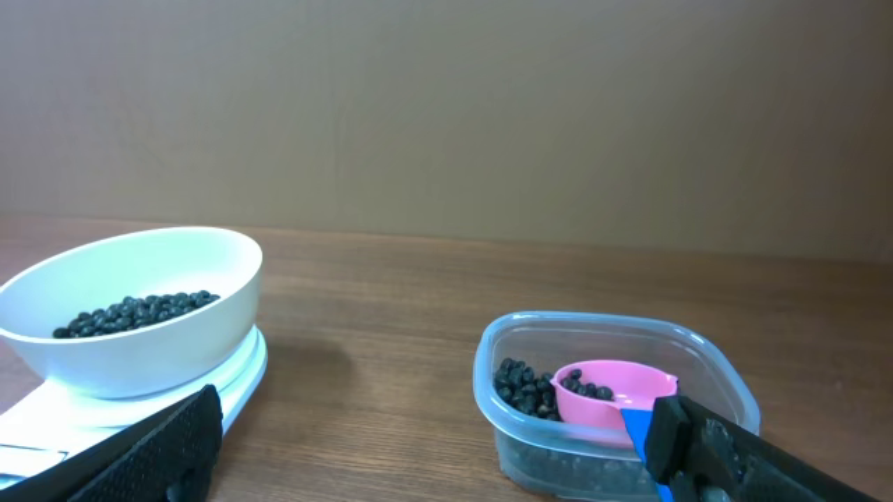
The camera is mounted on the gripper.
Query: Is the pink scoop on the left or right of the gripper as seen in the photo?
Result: Right.
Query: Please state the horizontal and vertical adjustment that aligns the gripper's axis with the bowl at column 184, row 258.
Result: 0.229 metres to the left, 0.101 metres down.
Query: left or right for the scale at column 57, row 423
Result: Left.
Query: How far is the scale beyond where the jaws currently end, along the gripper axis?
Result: 0.150 metres.
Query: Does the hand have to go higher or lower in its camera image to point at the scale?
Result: Down.
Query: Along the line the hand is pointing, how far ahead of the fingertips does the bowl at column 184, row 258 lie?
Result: 0.285 metres.
